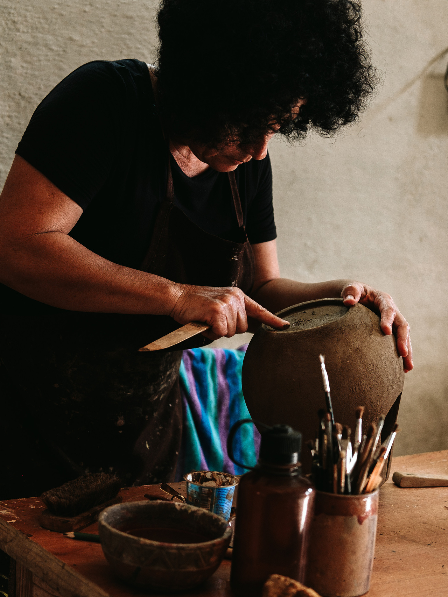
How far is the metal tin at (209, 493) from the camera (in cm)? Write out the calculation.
Edges: (185, 479), (239, 479)
Real size across the view: about 6.2 cm
Apparent size = 239 - 185 = 54 px
Focal length: about 1320 px
Distance = focal length * real size / apparent size = 1320 * 6.2 / 54 = 151.6 cm
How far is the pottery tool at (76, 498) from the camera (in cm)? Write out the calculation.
Edges: (40, 520), (121, 484)
Real size across the view: about 10.1 cm
Apparent size = sqrt((121 - 40)^2 + (520 - 484)^2) = 89 px
Distance = focal length * real size / apparent size = 1320 * 10.1 / 89 = 149.8 cm
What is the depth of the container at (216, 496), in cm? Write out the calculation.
Edges: (185, 479), (239, 479)
Real size across the view: about 6.1 cm
Apparent size = 239 - 185 = 54 px
Distance = focal length * real size / apparent size = 1320 * 6.1 / 54 = 149.1 cm
